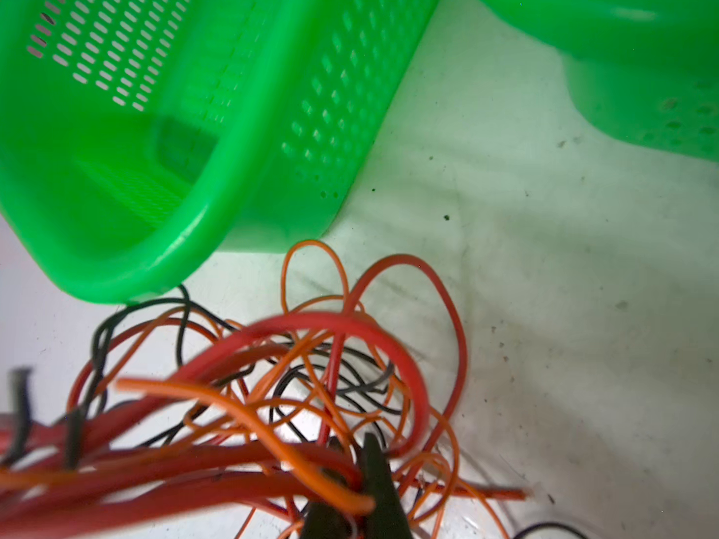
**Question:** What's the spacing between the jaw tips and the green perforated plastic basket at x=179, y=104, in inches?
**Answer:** Straight-line range from the fingertips to the green perforated plastic basket at x=179, y=104: 11in.

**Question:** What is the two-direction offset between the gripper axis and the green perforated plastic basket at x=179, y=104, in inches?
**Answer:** In the gripper's frame, pointing the fingers straight at the green perforated plastic basket at x=179, y=104 calls for a shift of 5in to the left and 3in up.

